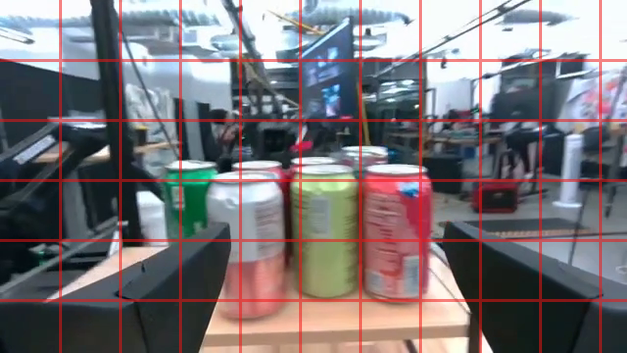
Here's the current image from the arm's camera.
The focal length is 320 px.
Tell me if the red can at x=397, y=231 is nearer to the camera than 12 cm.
no
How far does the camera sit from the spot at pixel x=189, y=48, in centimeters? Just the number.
469
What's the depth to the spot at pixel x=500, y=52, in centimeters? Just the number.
450
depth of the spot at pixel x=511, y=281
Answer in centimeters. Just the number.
7
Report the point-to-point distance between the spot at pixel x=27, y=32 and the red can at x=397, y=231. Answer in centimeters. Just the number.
492
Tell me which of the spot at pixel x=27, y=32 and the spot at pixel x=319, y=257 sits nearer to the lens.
spot at pixel x=319, y=257
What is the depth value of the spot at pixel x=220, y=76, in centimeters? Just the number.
478
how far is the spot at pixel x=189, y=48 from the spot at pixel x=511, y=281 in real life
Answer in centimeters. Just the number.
534
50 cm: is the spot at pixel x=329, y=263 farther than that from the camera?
no
